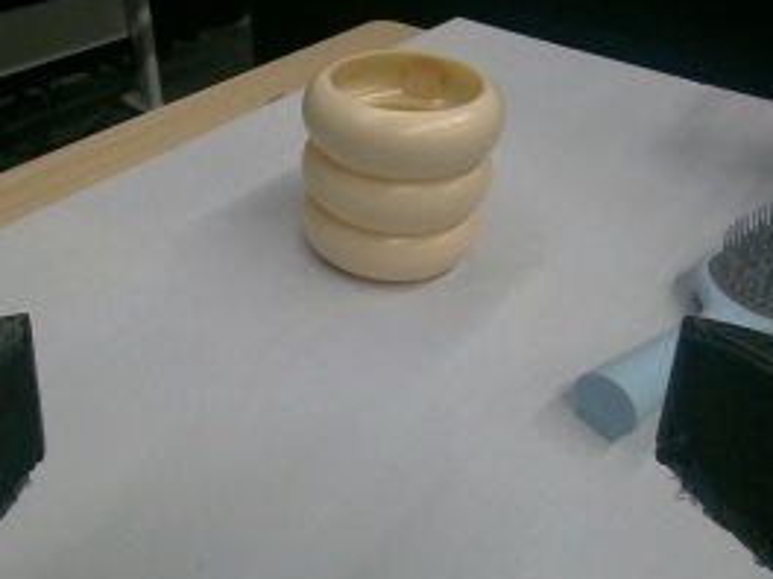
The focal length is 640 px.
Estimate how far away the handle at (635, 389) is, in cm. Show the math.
Actual size ~ 2.6 cm
Edge pixels: (621, 359), (649, 416)
Apparent size = sqrt((649 - 621)**2 + (416 - 359)**2) = 64 px
Distance = focal length * actual size / apparent size = 640 * 2.6 / 64 = 26.0 cm
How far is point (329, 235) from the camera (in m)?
0.345
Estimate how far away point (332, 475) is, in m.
0.266
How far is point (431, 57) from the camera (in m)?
0.349
